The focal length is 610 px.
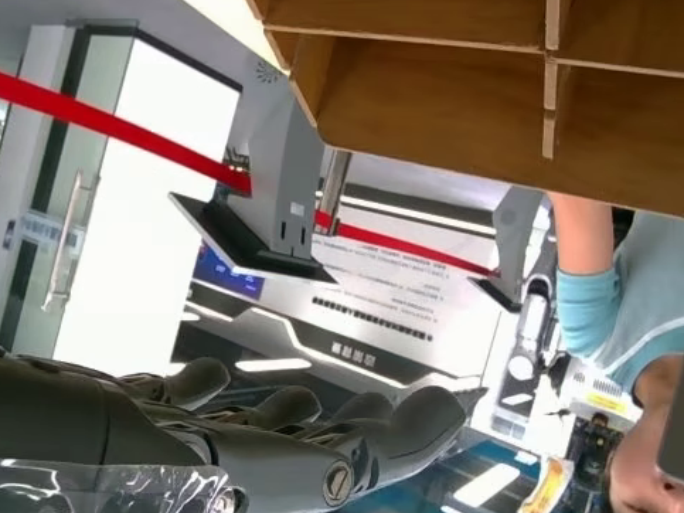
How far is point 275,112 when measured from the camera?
4.971ft

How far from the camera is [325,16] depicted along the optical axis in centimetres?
20.1

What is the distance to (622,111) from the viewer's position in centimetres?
21.3

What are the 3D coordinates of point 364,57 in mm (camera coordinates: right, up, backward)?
(9, 82, -252)

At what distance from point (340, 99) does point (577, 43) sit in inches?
4.03

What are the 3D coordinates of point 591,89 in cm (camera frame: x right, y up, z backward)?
(8.6, 5.8, -21.8)

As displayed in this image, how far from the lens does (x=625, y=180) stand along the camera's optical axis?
0.209 meters

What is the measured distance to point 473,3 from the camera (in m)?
0.185

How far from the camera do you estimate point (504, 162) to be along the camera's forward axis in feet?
0.732

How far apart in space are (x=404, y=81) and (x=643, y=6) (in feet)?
0.306

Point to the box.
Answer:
[548,33]

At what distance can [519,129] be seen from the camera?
0.224 metres

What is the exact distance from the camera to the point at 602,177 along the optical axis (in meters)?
0.211

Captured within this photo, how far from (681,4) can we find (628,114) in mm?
50

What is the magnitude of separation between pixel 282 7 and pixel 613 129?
0.394 feet
